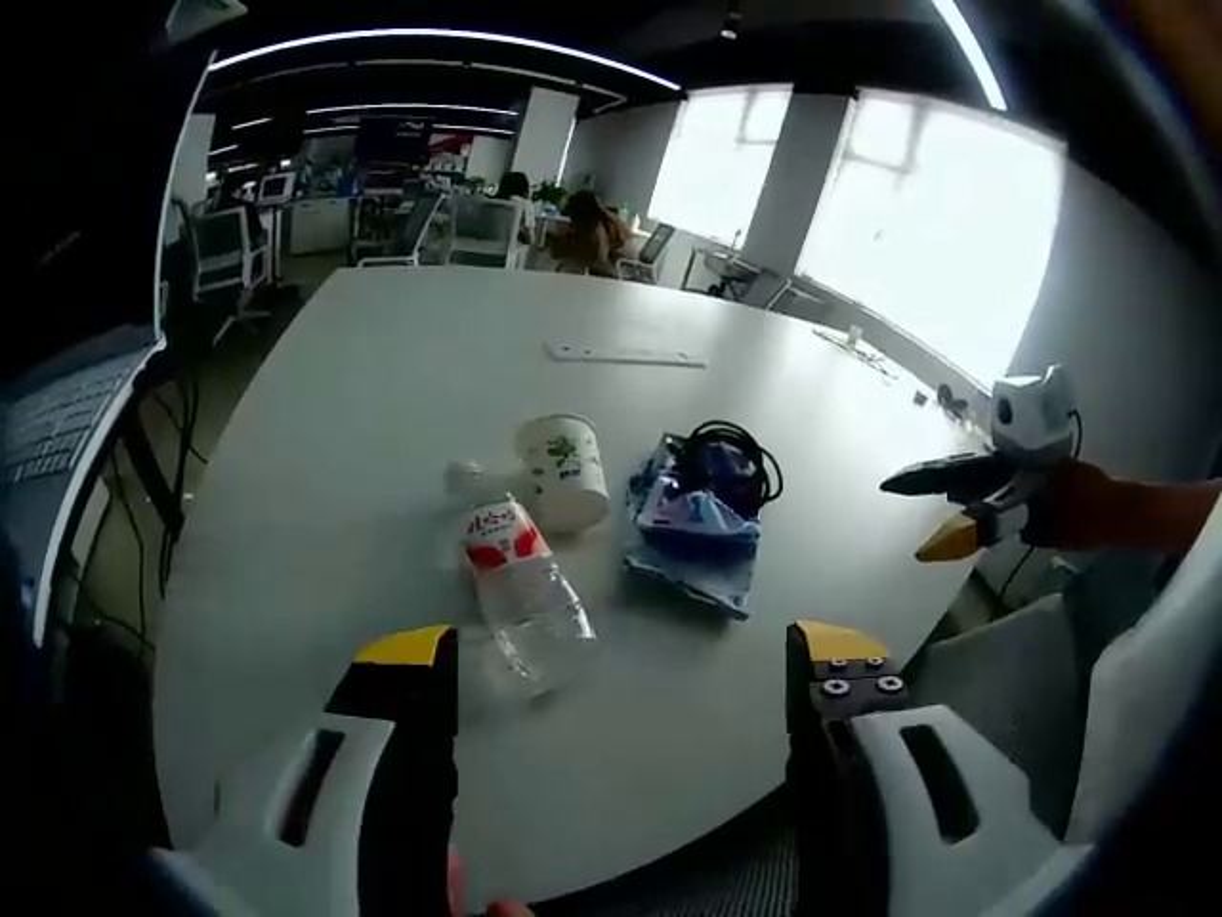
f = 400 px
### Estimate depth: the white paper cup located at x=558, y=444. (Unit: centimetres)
Around 30.8 cm.

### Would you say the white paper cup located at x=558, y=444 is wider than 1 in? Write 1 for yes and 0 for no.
1

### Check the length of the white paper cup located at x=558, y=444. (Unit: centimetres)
Around 9.5 cm.

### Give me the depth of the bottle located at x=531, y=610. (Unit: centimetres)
Around 20.5 cm.

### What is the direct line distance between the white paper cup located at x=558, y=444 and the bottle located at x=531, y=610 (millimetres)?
Around 139 mm.

